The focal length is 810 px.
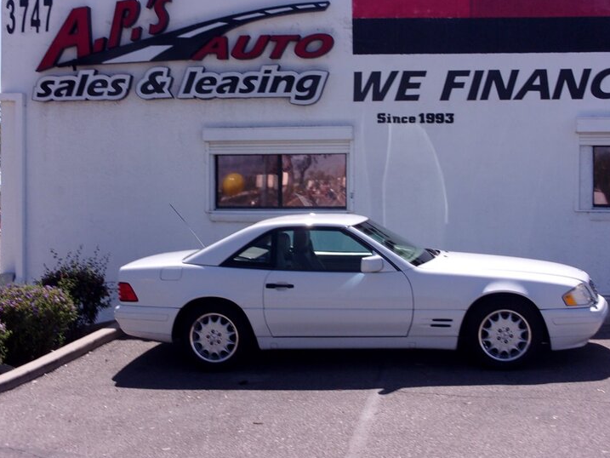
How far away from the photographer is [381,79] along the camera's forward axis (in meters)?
11.9

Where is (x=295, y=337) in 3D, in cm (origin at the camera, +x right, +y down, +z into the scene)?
(-9, 105, 780)

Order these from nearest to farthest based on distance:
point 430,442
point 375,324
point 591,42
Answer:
point 430,442 < point 375,324 < point 591,42

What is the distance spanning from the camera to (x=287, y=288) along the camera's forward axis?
306 inches

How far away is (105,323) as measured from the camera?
10298 mm

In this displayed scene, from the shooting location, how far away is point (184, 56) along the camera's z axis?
39.9 feet

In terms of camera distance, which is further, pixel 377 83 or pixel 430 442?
pixel 377 83

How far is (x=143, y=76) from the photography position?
12.3 metres

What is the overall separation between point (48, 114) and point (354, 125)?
15.6 feet

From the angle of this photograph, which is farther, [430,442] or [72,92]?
[72,92]

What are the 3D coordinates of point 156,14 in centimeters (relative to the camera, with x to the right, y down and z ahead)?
(-225, -326, 1225)

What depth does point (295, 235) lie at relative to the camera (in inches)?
317

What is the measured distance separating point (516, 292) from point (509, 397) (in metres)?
1.14

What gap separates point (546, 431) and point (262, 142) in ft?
23.6

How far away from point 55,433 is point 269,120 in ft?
22.6

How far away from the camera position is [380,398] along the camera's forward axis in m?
6.84

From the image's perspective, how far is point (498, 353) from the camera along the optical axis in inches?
299

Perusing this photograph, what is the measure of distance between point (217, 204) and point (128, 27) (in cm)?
301

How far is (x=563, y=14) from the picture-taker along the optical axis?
38.0ft

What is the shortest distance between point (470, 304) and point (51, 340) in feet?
14.4

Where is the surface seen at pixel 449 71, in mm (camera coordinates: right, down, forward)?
(2111, -2303, 11715)

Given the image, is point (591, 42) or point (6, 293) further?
point (591, 42)

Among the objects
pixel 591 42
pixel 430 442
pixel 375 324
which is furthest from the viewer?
pixel 591 42
